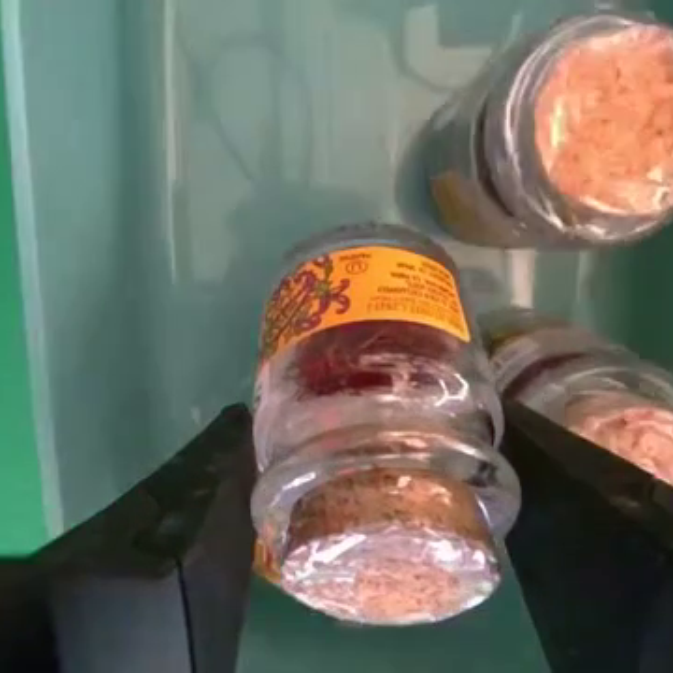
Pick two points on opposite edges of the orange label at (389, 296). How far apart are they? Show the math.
Actual size: about 3.3 cm
Opposite edges: (267, 307), (457, 290)
Apparent size = sqrt((457 - 267)^2 + (307 - 290)^2) = 191 px
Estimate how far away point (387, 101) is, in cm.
14.5
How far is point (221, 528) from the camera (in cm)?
7.3
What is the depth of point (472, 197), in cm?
11.7
